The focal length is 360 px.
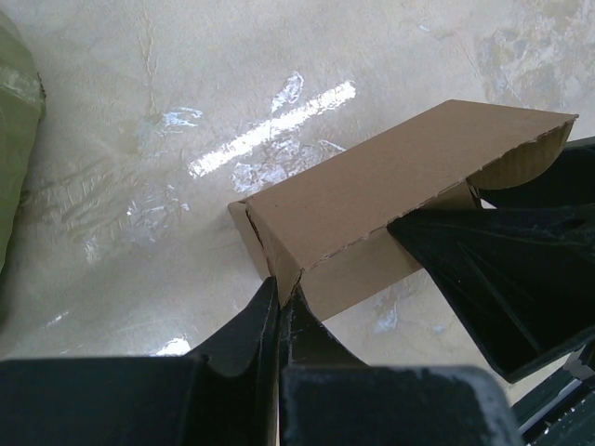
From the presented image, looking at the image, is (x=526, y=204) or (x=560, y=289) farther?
(x=526, y=204)

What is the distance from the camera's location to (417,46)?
271 mm

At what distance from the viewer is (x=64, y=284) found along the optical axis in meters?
0.23

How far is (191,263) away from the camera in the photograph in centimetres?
24.4

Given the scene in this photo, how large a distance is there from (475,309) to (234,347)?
0.355 feet

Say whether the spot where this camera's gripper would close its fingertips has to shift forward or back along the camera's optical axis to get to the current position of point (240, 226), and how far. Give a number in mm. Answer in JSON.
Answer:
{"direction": "forward", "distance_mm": 94}

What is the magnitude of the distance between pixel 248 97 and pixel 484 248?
17.9 centimetres

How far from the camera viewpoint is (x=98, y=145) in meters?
0.22

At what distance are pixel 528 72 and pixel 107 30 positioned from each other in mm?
317

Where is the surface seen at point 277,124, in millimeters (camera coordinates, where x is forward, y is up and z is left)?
(250, 70, 18)

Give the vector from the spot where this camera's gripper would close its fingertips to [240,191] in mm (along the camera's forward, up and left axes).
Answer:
(99, 48, 35)

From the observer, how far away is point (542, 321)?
0.402ft

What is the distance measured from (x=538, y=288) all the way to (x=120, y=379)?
13.2 cm

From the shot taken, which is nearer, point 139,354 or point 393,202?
point 393,202

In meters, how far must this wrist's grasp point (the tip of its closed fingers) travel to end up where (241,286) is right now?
0.11

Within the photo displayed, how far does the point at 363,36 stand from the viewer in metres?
0.26

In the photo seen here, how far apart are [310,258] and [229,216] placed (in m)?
0.14

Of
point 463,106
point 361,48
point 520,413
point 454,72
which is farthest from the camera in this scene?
point 520,413

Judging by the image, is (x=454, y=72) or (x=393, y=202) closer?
(x=393, y=202)

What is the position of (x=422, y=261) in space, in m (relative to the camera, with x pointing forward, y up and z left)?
(0.164, -0.016, -0.054)

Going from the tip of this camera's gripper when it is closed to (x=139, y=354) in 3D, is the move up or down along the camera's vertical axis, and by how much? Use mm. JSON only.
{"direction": "down", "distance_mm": 62}

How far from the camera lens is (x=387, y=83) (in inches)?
10.53

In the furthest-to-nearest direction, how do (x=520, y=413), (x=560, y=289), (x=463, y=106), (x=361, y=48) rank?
1. (x=520, y=413)
2. (x=361, y=48)
3. (x=463, y=106)
4. (x=560, y=289)

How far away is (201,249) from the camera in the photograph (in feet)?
0.80

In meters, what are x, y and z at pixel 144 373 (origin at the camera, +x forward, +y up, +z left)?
(0.032, -0.013, 0.014)

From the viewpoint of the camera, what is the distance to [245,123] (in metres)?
0.24

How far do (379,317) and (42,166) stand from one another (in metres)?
0.25
